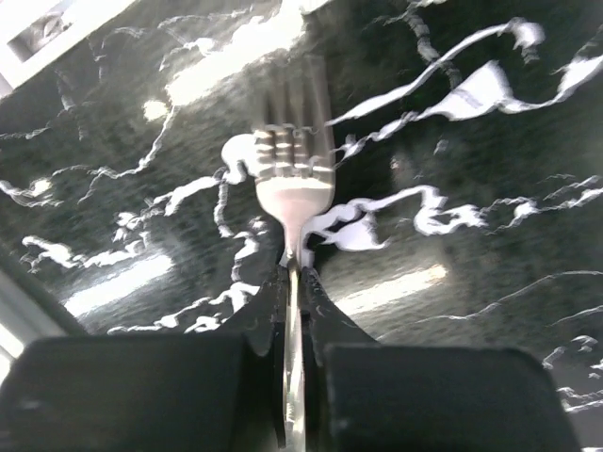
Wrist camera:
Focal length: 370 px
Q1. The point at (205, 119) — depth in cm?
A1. 12.6

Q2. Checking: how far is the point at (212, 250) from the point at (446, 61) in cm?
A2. 10.8

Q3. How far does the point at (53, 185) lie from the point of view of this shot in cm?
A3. 14.5

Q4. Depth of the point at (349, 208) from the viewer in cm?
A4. 13.6

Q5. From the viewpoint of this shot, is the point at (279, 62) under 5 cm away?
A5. Nope.

